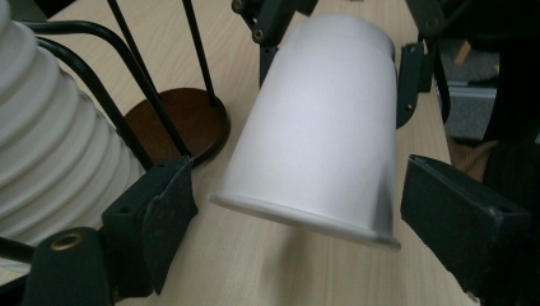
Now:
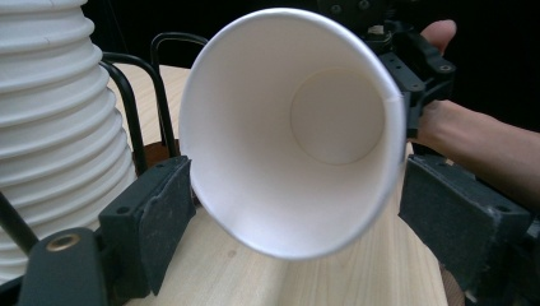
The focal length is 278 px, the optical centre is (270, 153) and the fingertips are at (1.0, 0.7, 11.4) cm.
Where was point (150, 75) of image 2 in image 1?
[111, 43]
